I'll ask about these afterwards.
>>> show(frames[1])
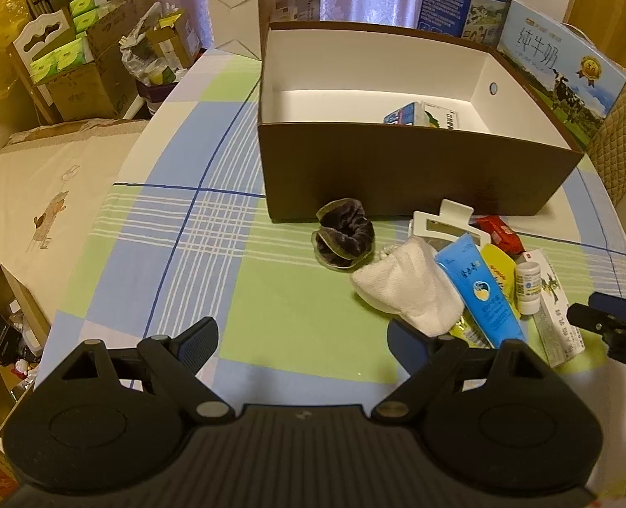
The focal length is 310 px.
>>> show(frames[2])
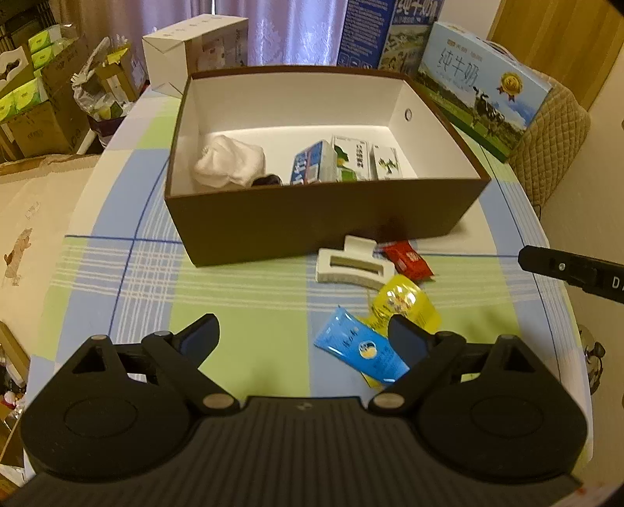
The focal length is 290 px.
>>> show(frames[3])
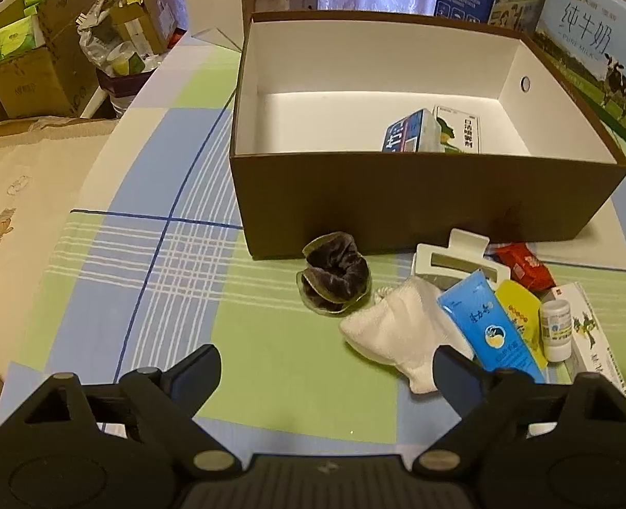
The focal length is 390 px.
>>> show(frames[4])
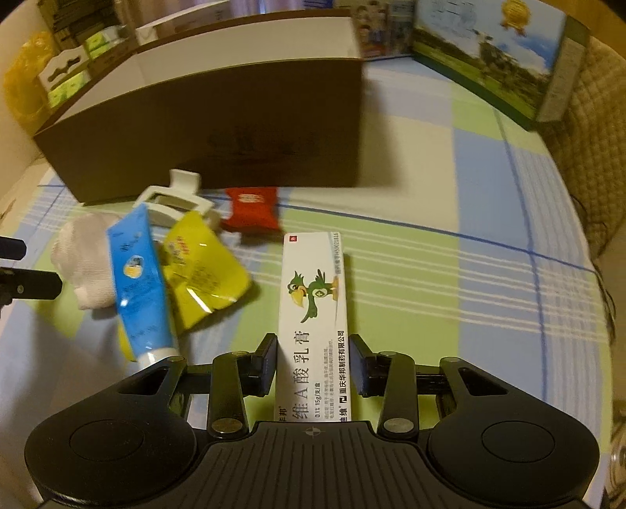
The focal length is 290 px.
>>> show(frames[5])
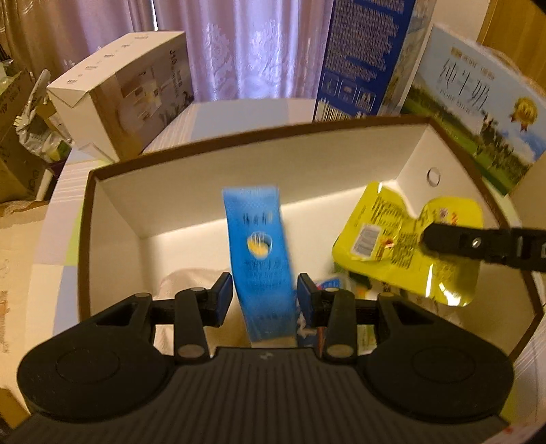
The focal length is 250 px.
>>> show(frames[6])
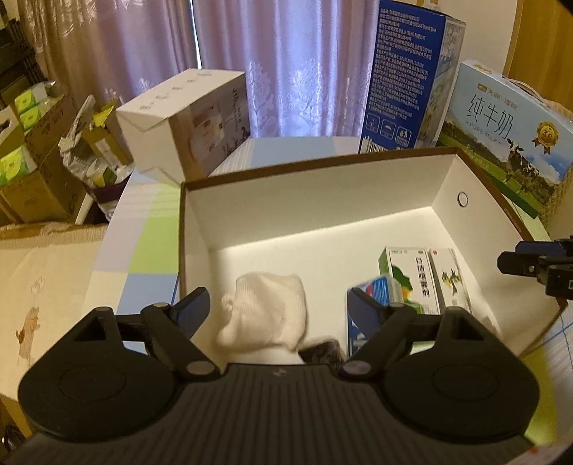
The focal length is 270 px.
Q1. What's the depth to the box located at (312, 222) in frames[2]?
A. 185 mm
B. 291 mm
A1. B. 291 mm

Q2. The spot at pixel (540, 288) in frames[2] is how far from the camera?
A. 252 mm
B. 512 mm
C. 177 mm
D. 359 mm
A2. D. 359 mm

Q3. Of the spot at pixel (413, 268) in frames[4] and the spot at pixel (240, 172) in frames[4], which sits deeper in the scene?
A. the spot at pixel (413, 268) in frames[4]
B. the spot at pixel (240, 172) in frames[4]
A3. B. the spot at pixel (240, 172) in frames[4]

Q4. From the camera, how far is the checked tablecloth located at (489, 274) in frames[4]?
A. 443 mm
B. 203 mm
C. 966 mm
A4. B. 203 mm

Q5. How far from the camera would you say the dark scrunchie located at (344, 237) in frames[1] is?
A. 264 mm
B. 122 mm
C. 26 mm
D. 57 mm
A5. A. 264 mm

